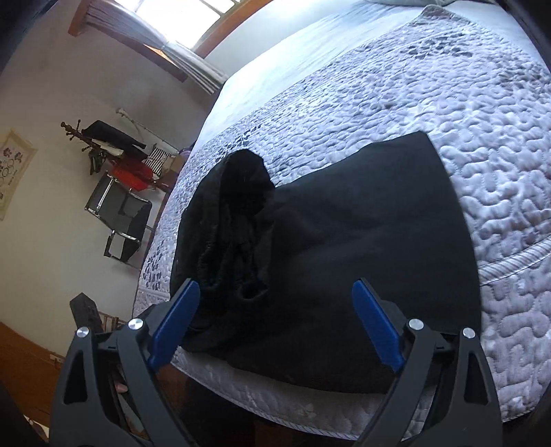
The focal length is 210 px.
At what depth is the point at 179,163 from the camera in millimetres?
2501

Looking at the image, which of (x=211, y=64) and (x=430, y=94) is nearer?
(x=430, y=94)

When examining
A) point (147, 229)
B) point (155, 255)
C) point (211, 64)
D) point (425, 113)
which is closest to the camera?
point (425, 113)

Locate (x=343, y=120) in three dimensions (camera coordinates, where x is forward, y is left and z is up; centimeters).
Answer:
(31.8, -11.5, 18.2)

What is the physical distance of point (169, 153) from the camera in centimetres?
252.4

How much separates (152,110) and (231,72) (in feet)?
4.12

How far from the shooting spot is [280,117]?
1.631ft

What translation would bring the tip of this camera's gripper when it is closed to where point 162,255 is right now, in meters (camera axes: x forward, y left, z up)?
(0.465, 0.359, -0.054)

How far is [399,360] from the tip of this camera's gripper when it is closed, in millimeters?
86

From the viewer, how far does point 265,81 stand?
0.78 metres

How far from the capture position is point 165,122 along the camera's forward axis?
92.95 inches

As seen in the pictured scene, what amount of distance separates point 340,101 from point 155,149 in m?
2.76

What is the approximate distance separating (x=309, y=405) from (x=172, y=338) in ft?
0.60

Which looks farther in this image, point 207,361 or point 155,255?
point 155,255

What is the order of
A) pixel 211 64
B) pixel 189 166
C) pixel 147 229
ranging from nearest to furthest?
pixel 189 166 < pixel 211 64 < pixel 147 229

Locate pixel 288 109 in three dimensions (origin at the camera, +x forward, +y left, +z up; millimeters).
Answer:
(495, -31, 307)

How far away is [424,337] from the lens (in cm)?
5.9

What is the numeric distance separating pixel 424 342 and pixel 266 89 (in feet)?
2.90

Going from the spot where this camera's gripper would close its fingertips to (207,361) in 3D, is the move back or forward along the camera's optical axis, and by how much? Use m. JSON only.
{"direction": "forward", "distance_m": 0.150}

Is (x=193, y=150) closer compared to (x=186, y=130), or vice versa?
(x=193, y=150)

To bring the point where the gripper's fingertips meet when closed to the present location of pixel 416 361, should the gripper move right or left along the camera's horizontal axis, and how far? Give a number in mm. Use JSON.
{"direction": "right", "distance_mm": 47}

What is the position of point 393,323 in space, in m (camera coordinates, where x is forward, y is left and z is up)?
(0.071, -0.048, -0.040)

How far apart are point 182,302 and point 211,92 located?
242.0 cm

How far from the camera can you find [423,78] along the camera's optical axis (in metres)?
0.22

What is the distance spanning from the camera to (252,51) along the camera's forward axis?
1538mm

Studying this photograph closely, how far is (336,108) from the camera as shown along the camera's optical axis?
1.142 feet

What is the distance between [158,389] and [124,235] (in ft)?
5.90
